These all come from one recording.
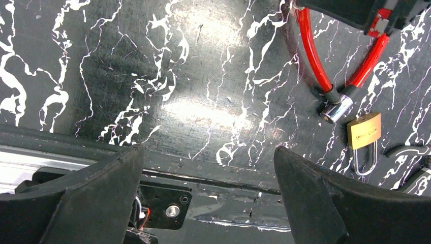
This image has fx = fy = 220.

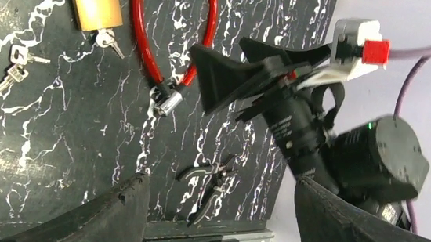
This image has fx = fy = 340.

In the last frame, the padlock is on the left.
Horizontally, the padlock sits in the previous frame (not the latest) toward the right.
